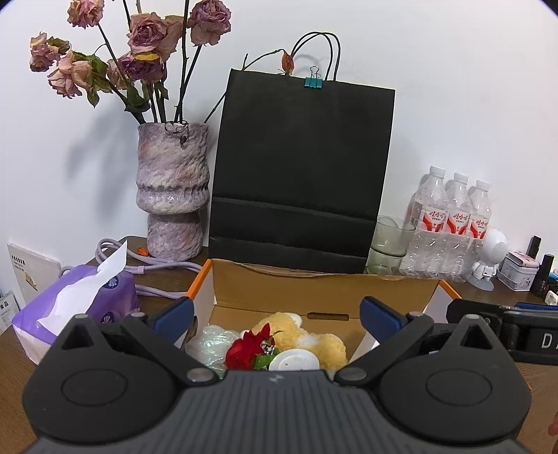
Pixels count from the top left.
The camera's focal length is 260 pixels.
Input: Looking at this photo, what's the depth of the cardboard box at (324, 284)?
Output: About 316 mm.
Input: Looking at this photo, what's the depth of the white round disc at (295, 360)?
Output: About 181 mm.
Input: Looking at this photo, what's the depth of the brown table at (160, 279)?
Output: About 374 mm.
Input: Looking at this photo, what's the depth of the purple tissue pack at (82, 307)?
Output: About 162 mm.
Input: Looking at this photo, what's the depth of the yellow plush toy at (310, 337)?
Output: About 220 mm.
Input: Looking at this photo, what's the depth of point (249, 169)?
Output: About 367 mm.
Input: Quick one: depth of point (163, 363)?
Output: About 61 mm.
